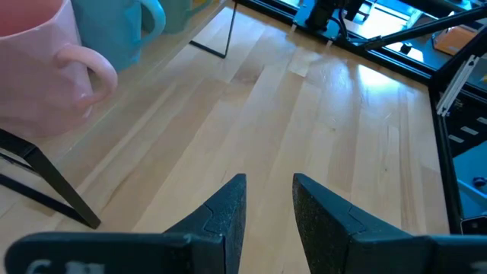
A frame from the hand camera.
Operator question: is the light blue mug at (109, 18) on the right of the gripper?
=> No
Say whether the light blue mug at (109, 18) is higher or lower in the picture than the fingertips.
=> Higher
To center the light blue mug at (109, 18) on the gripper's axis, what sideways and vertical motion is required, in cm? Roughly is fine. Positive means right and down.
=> [-13, -8]
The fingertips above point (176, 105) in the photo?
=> No
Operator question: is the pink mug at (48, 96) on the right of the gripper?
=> No
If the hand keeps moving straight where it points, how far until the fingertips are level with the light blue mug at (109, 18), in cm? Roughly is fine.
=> 14
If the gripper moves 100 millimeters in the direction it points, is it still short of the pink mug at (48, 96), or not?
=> No
